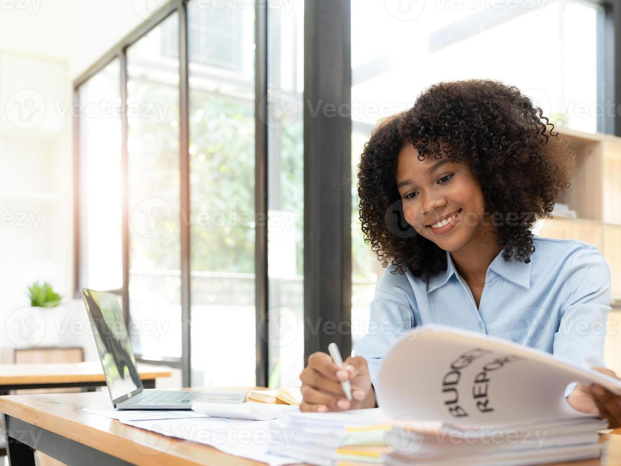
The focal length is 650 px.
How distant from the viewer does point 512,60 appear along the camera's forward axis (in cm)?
278

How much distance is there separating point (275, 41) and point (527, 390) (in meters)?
2.60

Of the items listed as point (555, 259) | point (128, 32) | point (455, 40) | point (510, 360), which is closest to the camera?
point (510, 360)

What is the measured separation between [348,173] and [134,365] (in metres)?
1.29

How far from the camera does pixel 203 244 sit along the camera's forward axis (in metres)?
3.39

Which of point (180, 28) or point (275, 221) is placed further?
point (180, 28)

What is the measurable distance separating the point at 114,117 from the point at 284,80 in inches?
81.4

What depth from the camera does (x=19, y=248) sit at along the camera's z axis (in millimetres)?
4966

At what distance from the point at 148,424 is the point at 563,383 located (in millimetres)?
602

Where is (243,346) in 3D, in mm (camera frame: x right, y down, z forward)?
(-319, 543, 3106)

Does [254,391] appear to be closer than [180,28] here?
Yes

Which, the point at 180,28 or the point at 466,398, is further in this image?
the point at 180,28

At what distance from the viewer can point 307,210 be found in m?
2.50

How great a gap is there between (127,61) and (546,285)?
12.4ft

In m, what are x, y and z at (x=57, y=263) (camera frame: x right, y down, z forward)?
(-1.94, 0.24, 4.98)

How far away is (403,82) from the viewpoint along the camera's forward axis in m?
2.61

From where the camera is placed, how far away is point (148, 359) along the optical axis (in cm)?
381

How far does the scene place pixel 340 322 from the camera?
2.46 metres

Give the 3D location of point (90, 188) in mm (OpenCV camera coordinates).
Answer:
(-1687, -344, 4962)

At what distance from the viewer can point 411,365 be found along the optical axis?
0.60m

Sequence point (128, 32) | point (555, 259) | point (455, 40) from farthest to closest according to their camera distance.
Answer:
point (128, 32) > point (455, 40) > point (555, 259)

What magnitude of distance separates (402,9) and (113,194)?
2699 millimetres

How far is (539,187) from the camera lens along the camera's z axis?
1455 millimetres
